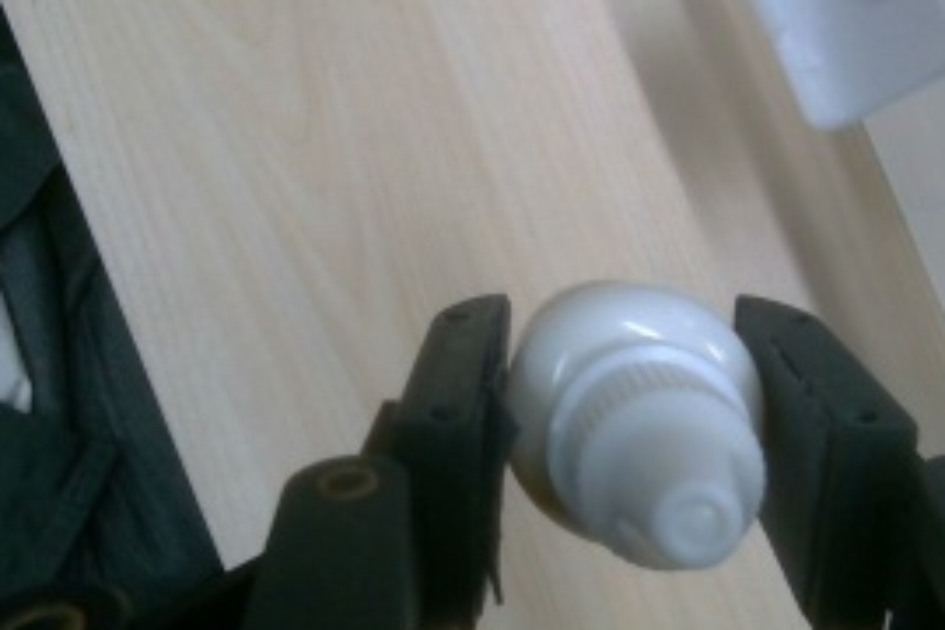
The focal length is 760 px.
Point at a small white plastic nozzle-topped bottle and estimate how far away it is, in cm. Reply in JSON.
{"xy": [635, 383], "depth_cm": 7.7}
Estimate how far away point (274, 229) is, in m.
0.211
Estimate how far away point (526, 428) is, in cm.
8.7
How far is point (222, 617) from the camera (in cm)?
6.5
